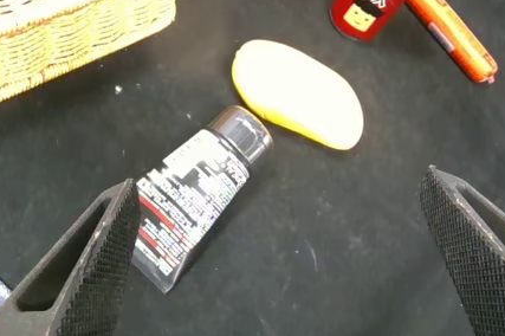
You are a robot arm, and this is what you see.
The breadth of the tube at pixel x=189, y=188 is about 51 mm.
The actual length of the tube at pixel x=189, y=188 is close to 131 mm.
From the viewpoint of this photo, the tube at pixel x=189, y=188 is 258 mm away.
